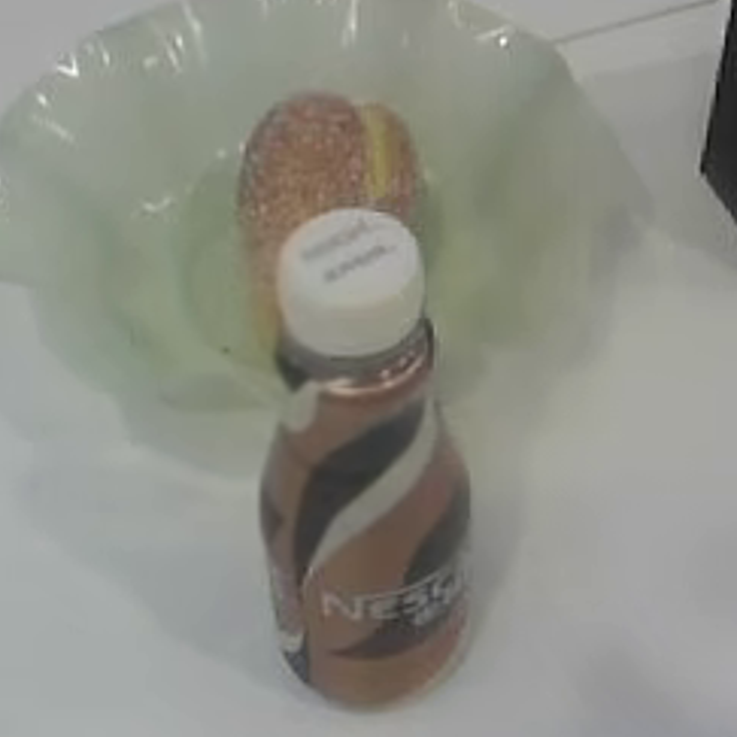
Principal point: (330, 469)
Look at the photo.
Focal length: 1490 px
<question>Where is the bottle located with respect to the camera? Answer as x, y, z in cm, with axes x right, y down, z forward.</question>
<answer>[0.9, 0.7, 36.3]</answer>
